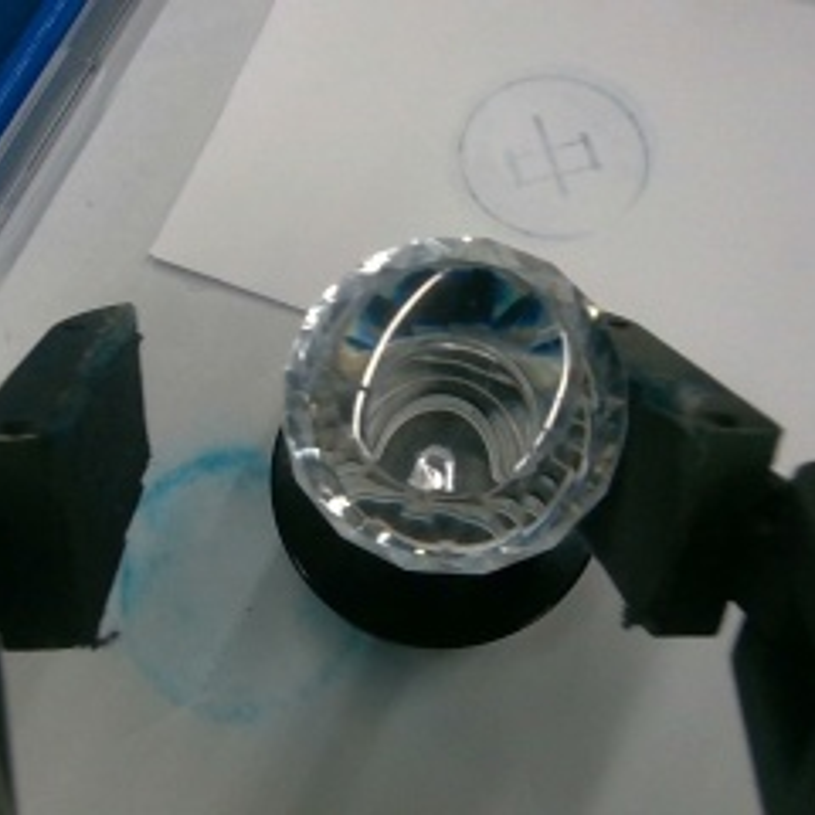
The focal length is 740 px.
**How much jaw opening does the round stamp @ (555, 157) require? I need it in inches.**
1.6in

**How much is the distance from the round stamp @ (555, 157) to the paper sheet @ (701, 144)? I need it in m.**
0.031m

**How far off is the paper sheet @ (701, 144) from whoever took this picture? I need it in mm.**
154mm

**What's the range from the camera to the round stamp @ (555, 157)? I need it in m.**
0.155m

